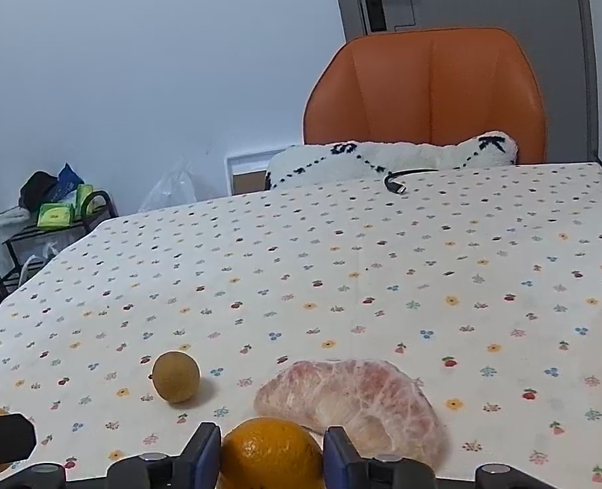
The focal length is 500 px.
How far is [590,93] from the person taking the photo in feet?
5.069

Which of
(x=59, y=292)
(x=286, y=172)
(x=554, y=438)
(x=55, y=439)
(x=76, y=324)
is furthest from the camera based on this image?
(x=286, y=172)

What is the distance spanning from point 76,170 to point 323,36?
1.101 meters

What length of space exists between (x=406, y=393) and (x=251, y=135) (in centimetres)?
166.9

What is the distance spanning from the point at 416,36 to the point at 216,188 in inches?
42.06

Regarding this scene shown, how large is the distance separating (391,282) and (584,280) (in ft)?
0.431

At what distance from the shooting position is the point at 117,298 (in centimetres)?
38.0

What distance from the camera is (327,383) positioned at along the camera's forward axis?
0.713 ft

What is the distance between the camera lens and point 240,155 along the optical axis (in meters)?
1.821

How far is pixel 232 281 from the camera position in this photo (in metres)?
0.371

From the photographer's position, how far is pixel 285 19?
160.7 cm

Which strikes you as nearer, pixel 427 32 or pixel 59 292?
pixel 59 292

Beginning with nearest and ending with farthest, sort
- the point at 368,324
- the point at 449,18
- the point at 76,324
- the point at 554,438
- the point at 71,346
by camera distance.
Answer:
the point at 554,438 < the point at 368,324 < the point at 71,346 < the point at 76,324 < the point at 449,18

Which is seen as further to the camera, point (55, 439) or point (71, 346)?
point (71, 346)

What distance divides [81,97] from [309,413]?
6.228 feet

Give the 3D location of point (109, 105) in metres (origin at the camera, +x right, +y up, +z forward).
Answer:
(-0.721, 0.553, 1.778)

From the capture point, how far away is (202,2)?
1.600m

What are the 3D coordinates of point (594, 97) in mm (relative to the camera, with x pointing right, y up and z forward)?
(1066, 571, 1547)

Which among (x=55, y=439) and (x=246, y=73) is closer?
(x=55, y=439)

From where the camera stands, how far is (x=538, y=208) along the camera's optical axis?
403mm

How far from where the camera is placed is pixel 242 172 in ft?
5.926

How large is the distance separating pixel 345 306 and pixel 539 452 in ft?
0.519

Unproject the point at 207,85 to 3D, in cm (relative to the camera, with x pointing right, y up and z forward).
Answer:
(-32.9, 58.4, 172.5)
